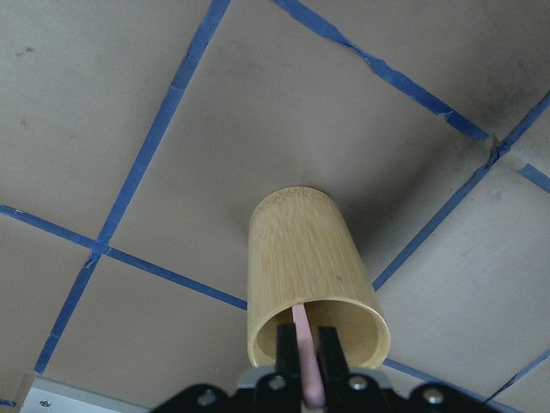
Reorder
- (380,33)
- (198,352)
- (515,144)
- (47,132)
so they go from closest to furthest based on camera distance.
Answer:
1. (380,33)
2. (47,132)
3. (515,144)
4. (198,352)

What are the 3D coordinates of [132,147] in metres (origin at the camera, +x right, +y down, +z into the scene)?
(-0.109, -0.042, 0.294)

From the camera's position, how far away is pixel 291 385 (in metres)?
0.112

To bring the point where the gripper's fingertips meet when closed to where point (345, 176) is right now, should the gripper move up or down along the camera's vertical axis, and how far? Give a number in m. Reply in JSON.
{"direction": "up", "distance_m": 0.082}

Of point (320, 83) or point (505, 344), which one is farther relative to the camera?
point (505, 344)

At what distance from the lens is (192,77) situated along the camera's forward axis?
0.271m

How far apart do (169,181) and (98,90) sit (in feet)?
0.266

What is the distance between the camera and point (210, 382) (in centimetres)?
43.2

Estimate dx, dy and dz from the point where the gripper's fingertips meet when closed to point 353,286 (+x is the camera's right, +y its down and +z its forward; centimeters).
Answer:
(2.9, -1.5, 5.7)

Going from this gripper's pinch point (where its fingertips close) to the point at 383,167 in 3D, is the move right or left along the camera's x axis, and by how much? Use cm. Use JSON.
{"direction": "right", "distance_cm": 7.1}

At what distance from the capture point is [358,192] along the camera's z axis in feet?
1.066

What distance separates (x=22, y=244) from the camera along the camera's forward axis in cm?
33.0

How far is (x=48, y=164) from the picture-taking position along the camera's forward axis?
0.296 meters

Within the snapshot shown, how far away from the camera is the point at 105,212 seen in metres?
0.320

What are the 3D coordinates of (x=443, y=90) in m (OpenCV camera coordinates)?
(0.118, -0.082, 0.287)

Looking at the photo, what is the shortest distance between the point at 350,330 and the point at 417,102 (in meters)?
0.169

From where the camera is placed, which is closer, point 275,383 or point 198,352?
point 275,383

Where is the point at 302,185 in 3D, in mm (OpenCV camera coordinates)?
(18, -15, 318)

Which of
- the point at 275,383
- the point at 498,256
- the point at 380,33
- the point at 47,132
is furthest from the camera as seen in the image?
the point at 498,256

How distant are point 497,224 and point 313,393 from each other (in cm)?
28.9

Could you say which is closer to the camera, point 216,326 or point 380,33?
point 380,33

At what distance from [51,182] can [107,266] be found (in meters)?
0.086

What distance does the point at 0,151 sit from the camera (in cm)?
28.9

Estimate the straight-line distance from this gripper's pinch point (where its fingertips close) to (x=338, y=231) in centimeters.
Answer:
11.8

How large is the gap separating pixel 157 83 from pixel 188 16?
0.161ft

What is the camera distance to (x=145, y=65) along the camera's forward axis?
266mm

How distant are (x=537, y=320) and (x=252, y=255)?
0.329 meters
